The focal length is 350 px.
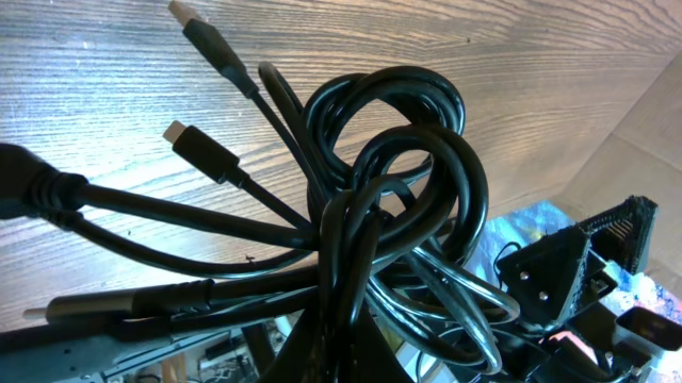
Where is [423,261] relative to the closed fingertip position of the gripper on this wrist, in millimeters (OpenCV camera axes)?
(25, -13, 7)

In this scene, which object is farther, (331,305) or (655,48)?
(655,48)

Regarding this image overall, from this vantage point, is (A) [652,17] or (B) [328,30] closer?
(B) [328,30]

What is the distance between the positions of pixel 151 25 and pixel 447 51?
0.25 metres

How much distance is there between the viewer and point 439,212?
0.10 meters

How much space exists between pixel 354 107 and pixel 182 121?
169 millimetres

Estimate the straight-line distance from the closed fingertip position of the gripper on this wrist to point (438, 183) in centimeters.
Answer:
4.8

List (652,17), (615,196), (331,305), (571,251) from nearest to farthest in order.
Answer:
(331,305)
(571,251)
(652,17)
(615,196)

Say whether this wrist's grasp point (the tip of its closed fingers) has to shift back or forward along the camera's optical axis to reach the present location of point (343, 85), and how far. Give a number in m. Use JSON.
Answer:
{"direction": "forward", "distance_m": 0.019}

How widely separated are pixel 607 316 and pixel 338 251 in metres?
0.34

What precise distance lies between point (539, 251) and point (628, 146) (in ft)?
2.03

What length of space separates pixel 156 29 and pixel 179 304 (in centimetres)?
17.1

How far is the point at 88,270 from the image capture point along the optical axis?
28.0cm

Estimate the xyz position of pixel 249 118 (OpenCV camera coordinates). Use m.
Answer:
(-0.070, -0.056, 0.263)

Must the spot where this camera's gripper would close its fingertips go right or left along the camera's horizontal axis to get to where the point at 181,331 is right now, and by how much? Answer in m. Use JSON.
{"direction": "left", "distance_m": 0.041}

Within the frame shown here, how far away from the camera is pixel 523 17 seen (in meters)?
0.35

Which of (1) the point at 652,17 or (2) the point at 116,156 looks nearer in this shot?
(2) the point at 116,156

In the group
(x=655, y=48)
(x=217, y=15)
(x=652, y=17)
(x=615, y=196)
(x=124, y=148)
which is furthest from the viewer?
(x=615, y=196)

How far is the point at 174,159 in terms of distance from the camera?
0.25 m

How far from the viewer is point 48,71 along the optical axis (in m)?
0.18

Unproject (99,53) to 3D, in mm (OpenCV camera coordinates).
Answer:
(-132, -76, 187)

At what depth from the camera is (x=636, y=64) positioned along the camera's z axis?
0.57 metres

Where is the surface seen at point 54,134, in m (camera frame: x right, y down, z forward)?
(-0.169, -0.034, 0.202)

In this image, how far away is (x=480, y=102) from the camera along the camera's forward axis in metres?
0.41

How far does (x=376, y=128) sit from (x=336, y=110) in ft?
0.77

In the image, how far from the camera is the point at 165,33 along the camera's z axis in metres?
0.20

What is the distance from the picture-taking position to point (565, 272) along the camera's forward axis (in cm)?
27.9
